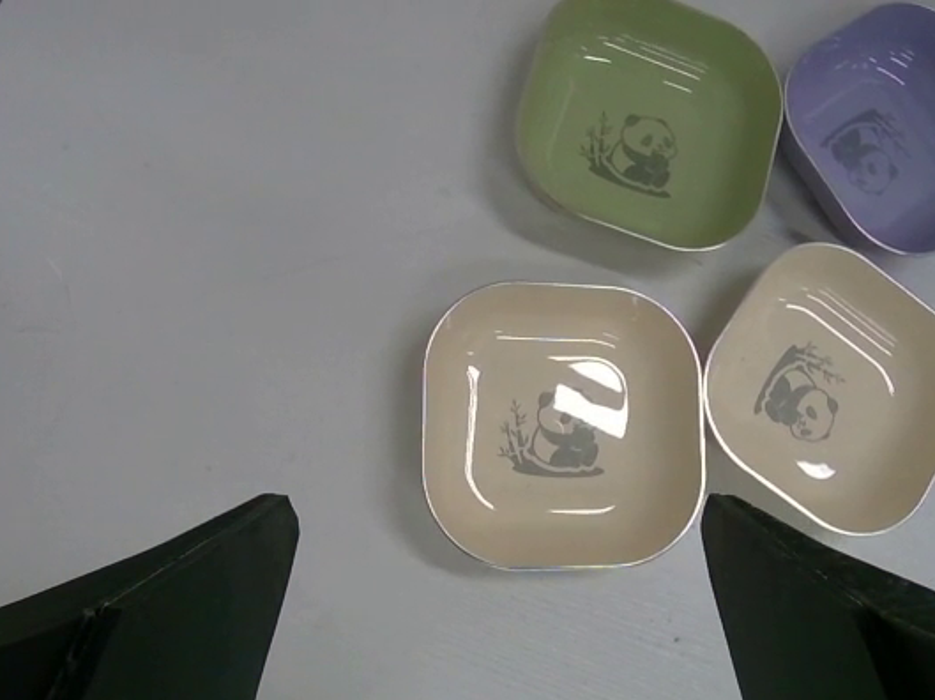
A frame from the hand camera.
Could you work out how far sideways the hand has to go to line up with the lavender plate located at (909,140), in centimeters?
The TCP must translate sideways to align with the lavender plate located at (909,140), by 25 centimeters right.
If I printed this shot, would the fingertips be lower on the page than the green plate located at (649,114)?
Yes.
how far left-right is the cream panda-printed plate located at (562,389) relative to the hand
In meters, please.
Measured left/right from the fingertips, the cream panda-printed plate located at (562,389) sits 0.03 meters right.
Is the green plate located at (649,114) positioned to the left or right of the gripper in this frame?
Measured against the claw, the green plate located at (649,114) lies right.
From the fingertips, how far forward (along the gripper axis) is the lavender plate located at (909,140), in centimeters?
The approach-axis offset between the TCP and the lavender plate located at (909,140) is 34 centimeters.
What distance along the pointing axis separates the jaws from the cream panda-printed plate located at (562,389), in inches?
The forward distance from the fingertips along the tool axis to the cream panda-printed plate located at (562,389) is 7 inches.
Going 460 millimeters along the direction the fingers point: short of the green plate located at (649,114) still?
No
